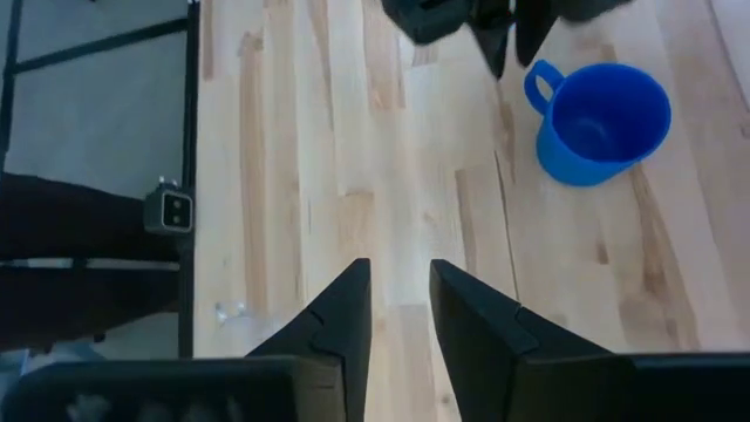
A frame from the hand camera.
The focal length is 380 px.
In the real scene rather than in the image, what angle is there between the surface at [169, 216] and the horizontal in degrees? 78
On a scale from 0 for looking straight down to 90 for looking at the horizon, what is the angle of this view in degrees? 16
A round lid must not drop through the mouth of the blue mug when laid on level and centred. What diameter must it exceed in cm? 8
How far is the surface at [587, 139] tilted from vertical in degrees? 86
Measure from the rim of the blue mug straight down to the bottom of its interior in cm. 9
